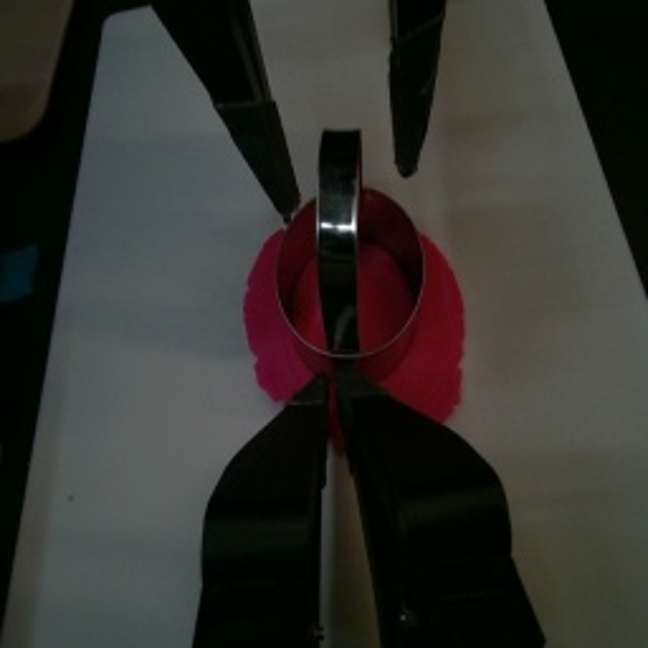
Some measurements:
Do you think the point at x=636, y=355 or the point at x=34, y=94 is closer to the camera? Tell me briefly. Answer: Should be the point at x=636, y=355.
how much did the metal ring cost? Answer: can't tell from a photo
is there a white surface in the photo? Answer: yes, there's a white board or sheet under everything.
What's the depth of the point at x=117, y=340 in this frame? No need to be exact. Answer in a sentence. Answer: The point at x=117, y=340 sits about 188 millimeters away.
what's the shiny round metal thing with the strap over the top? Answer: a round cutter with a handle
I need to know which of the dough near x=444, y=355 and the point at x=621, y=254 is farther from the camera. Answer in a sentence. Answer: That's the point at x=621, y=254.
